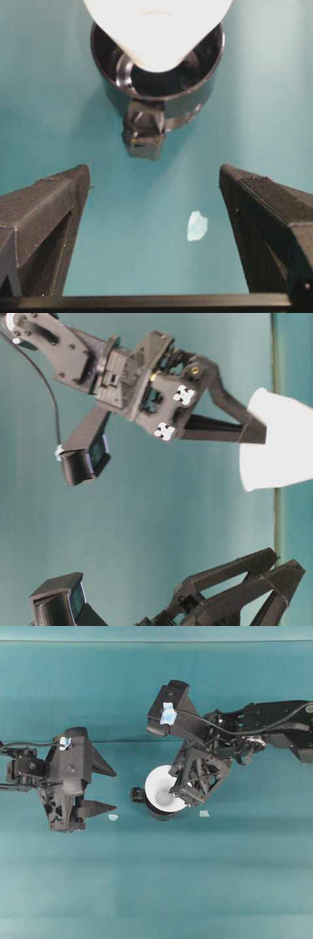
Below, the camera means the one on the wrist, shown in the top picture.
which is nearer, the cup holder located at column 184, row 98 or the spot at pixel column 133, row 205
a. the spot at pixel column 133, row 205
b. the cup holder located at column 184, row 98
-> b.
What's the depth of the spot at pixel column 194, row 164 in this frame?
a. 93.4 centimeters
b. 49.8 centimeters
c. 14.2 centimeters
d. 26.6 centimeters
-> d.
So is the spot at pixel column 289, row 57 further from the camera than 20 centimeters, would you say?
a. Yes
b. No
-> a.
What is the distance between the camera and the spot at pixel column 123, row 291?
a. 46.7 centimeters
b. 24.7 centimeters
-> b.
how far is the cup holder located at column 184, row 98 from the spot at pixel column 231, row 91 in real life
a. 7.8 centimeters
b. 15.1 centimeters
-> a.
